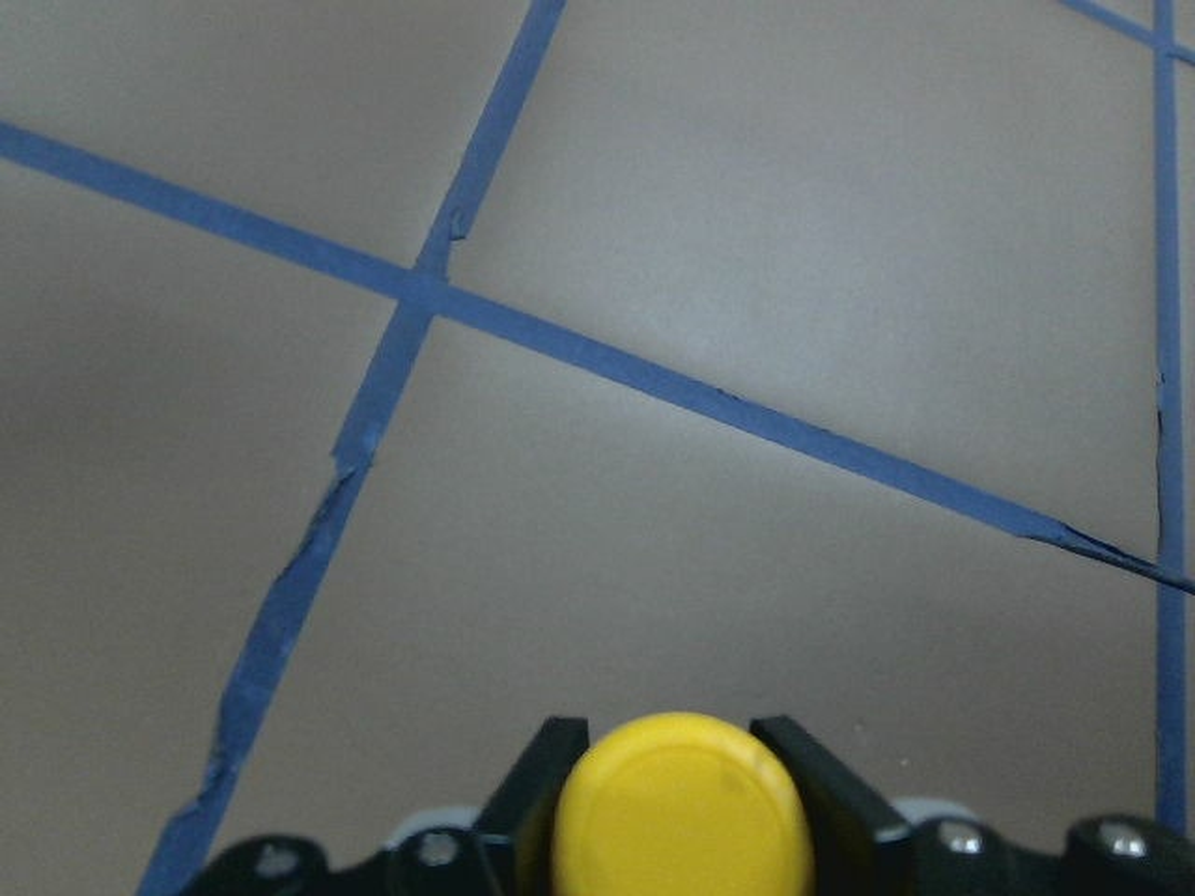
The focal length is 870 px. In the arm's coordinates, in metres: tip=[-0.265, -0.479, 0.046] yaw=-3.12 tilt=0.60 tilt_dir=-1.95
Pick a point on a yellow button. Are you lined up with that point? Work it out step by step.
Yellow button: at (682, 807)
Spot straight below the gripper: (603, 779)
Offset right in the image ≈ -0.011 m, after correcting for the viewing angle (in raw pixels, the point is right of the landing spot)
Offset up in the image ≈ -0.010 m
Image right, in the arm's axes = (cos(yaw), sin(yaw)) = (cos(-3.12), sin(-3.12)) = (-1.000, -0.022)
Image up, in the arm's axes = (-sin(yaw), cos(yaw)) = (0.022, -1.000)
Move = offset right × image right + offset up × image up = -0.011 × (-1.000, -0.022) + (-0.010) × (0.022, -1.000) = (0.011, 0.010) m
Target = tip + move = (-0.265, -0.479) + (0.011, 0.010) = (-0.254, -0.469) m
Distance to move = √(0.011² + 0.010²) = 0.015 m
Lined up (within 0.02 m)? 0.015 < 0.02, so yes
